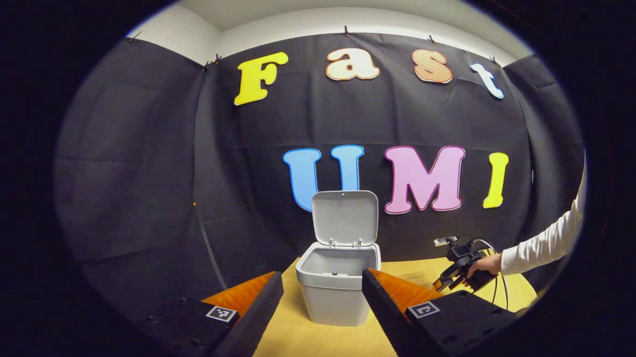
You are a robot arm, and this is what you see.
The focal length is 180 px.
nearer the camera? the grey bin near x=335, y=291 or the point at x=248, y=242 The grey bin near x=335, y=291
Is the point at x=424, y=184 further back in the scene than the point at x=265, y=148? No
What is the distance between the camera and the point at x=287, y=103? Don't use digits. Seventy-one centimetres
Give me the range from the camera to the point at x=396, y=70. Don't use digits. Fifty-nine centimetres
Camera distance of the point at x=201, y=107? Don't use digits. Seventy-two centimetres
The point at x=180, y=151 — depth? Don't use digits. Sixty-five centimetres
